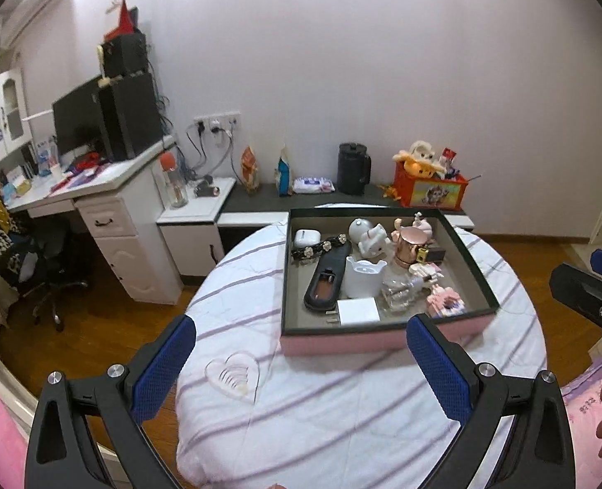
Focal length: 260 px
Q: What's the 3D distance the point at (346, 369) to the point at (379, 169) (mm)? Format: JSON
A: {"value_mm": 1156}
Q: Measure the straight-line distance from the point at (158, 263) to the point at (143, 201). Give it in mm. Format: JSON
A: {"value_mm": 302}
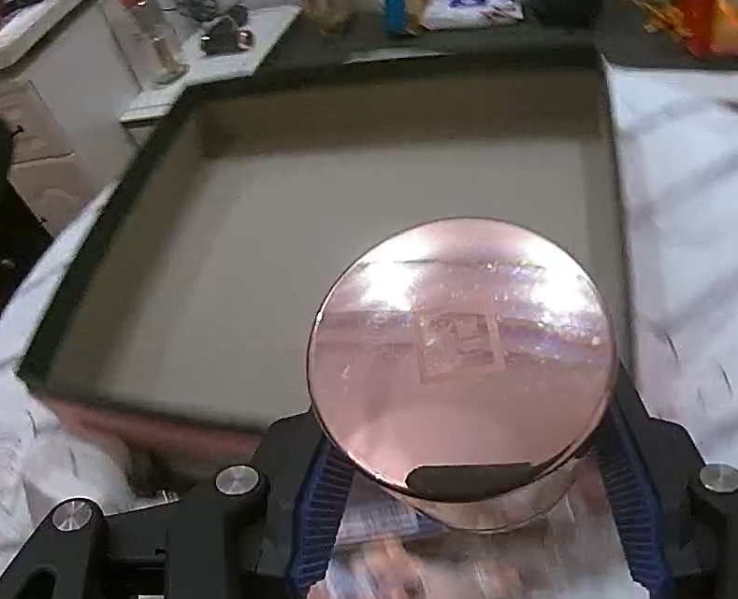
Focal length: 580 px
Q: What's the 3D distance the point at (364, 164) to the point at (659, 477) (mm)? Format: JSON
A: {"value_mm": 303}
Q: Measure the straight-line distance from the point at (153, 74) to the point at (0, 25). Give it in mm. Format: JSON
A: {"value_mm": 391}
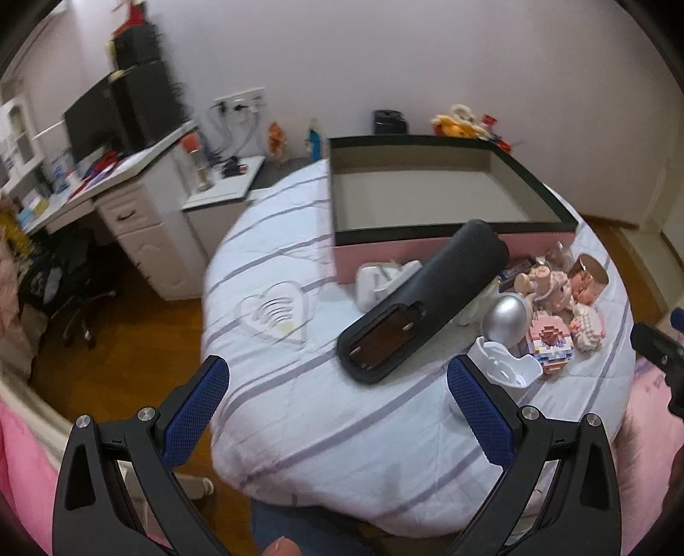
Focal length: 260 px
Q: What's the 3D distance the point at (336, 387) to the point at (343, 189) (mm)? Format: JSON
A: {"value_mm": 260}
Q: Measure the straight-line distance from the point at (137, 376) to the point at (309, 314). Give it in mm. Format: JSON
A: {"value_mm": 1221}
